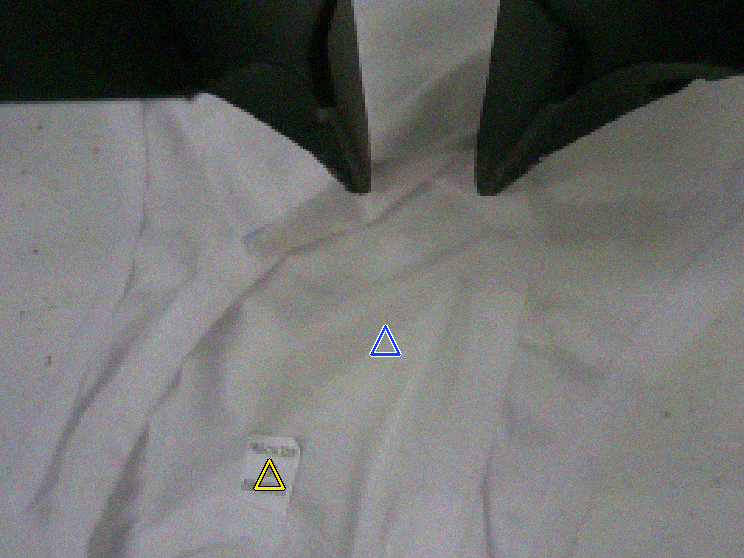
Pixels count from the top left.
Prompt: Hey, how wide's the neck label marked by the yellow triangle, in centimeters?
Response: 1.8

